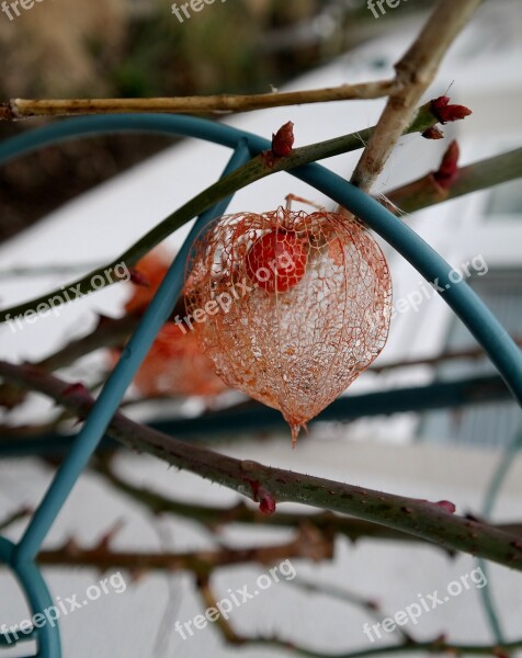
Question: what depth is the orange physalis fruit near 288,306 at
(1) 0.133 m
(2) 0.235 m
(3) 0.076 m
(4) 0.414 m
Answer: 2

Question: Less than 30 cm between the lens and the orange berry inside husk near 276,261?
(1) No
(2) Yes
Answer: 2

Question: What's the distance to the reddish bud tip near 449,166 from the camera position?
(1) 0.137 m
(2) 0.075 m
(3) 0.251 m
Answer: 3

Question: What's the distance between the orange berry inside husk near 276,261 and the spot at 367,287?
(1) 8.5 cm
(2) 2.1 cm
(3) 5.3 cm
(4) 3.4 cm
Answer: 2

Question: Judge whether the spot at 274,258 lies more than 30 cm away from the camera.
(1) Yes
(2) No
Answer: 2

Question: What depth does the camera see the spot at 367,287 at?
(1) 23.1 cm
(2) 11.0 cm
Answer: 1

